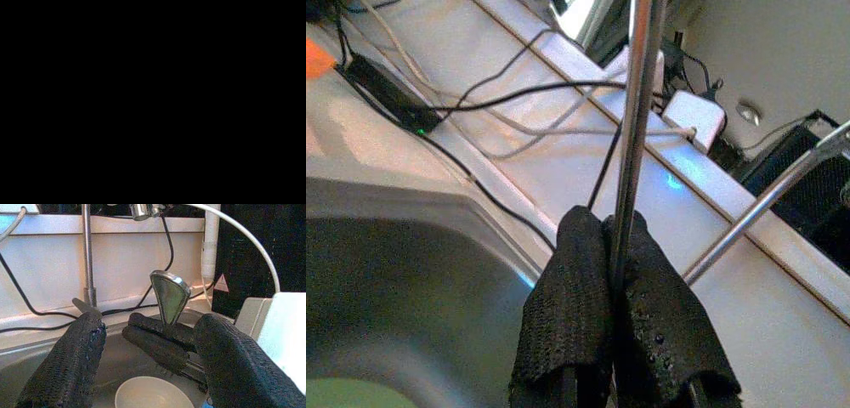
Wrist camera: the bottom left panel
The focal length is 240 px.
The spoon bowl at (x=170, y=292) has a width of 3.1 cm.
